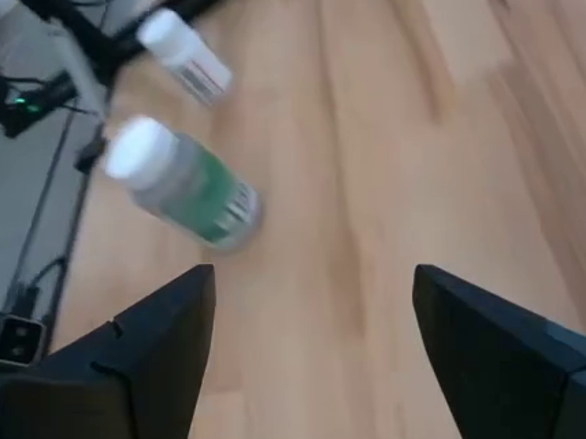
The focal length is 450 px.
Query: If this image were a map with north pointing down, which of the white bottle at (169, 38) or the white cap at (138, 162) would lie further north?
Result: The white cap
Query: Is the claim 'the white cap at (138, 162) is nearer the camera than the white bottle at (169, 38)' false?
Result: No
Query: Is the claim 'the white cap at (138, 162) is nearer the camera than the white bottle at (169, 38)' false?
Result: No
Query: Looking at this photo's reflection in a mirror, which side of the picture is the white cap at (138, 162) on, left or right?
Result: Right
